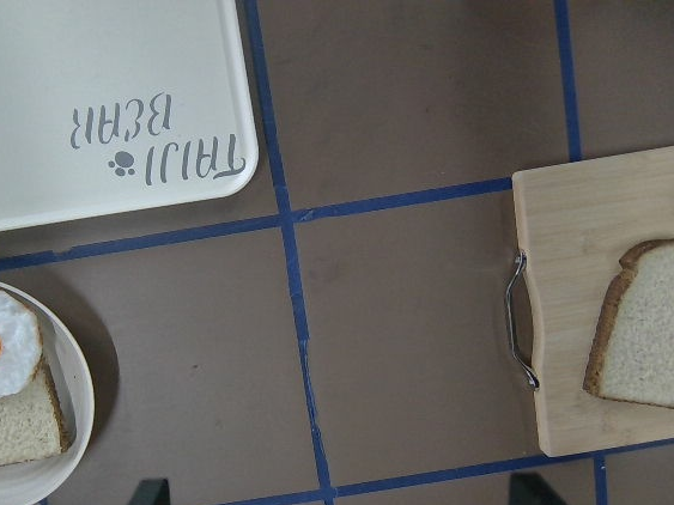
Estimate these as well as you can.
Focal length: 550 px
A gripper heading camera-right to come level with the bread near <631, 364> halts here. Which error is this, stopped short or overshot?
stopped short
From the camera's point of view, which way should the gripper move to get away from the bread near <631, 364>, right or left?
left
